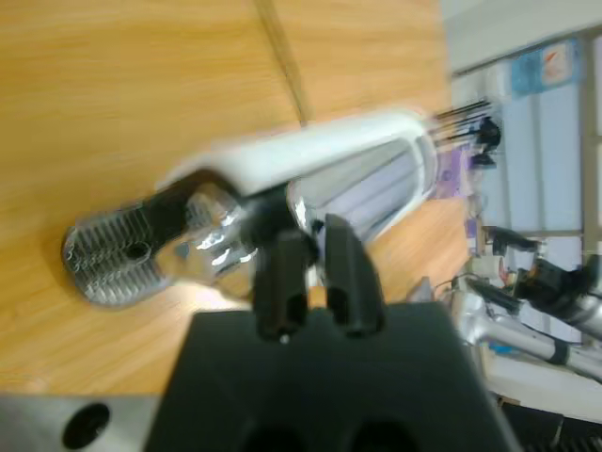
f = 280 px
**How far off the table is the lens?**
0.320 m

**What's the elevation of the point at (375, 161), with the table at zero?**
0.214 m

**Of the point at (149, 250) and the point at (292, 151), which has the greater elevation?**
the point at (292, 151)

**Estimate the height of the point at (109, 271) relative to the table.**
0.024 m

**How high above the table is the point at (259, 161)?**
0.202 m

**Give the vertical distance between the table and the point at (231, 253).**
0.182 m

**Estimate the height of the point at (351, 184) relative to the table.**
0.213 m

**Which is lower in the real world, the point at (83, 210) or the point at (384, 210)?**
the point at (83, 210)

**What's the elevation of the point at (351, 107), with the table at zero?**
0.000 m

